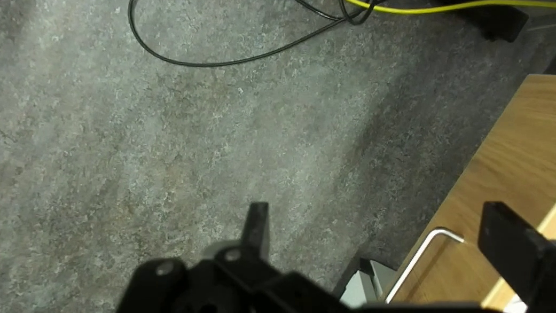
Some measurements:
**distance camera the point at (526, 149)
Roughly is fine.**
14 inches

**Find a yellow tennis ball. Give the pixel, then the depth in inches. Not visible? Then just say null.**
null

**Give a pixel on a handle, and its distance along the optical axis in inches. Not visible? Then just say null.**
(413, 262), 15 inches

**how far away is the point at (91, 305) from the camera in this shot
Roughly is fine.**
55 inches

